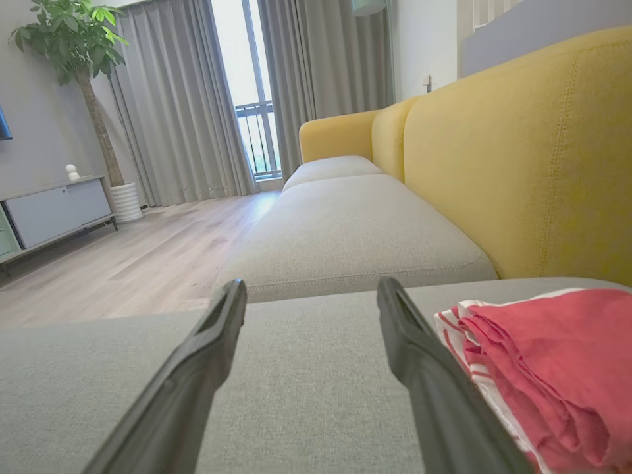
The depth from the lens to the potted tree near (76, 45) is 2635 mm.
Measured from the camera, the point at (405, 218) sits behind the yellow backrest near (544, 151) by 285 mm.
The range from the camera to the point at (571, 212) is 495 mm.
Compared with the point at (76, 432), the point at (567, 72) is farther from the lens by 225 mm.
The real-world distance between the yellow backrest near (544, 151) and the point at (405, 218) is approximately 325 mm.
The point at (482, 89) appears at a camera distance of 714 mm.
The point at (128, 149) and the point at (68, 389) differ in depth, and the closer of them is the point at (68, 389).
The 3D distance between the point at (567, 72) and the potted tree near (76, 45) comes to 3432 mm.
